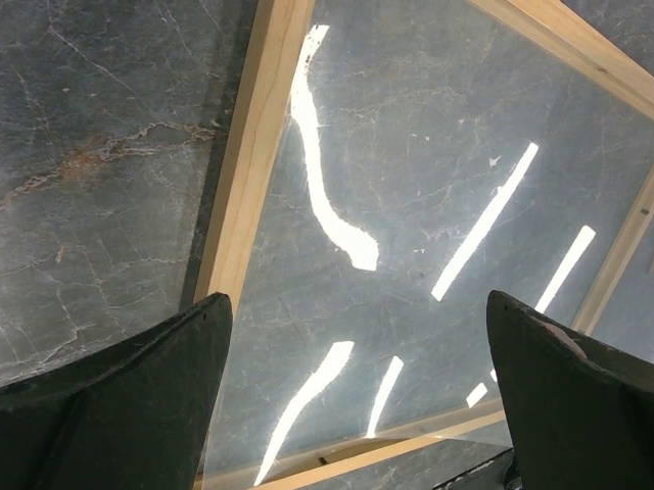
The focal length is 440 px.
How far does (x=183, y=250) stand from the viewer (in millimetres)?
203

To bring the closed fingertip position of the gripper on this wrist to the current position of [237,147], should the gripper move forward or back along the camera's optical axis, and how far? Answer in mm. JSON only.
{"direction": "forward", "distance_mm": 35}

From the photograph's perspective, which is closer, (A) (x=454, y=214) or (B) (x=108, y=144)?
(B) (x=108, y=144)

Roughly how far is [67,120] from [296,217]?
10.4 centimetres

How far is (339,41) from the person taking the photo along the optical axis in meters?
0.197

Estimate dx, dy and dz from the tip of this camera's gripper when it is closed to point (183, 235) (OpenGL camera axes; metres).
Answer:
(-0.073, 0.023, -0.051)

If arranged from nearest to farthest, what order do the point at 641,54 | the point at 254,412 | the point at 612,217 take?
the point at 254,412 < the point at 641,54 < the point at 612,217

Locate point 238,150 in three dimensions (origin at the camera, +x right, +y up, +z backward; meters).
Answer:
(-0.035, 0.038, -0.183)

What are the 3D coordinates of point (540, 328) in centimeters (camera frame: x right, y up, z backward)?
(5.1, -2.0, -10.2)

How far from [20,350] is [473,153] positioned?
0.825ft

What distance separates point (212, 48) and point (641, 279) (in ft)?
1.867

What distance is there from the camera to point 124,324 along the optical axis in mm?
205

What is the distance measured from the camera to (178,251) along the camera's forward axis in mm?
203

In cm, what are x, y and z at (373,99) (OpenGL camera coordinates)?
(2.3, 7.2, -21.8)

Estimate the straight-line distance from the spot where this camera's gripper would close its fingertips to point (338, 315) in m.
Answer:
0.125

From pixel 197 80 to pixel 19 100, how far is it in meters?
0.058

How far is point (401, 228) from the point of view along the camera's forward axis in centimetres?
26.7

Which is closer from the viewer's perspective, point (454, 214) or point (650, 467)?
point (650, 467)

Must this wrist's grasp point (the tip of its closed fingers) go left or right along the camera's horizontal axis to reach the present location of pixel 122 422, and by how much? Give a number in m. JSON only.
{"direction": "left", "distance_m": 0.048}

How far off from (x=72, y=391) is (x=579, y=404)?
9.0 centimetres

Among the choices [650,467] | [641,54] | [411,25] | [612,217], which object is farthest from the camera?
[612,217]

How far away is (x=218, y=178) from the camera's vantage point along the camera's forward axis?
0.646 feet

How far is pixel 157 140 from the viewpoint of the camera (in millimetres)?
178

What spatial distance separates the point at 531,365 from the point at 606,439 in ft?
0.106

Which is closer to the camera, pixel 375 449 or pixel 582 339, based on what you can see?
pixel 582 339

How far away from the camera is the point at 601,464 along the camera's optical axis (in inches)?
2.90

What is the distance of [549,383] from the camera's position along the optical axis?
94mm
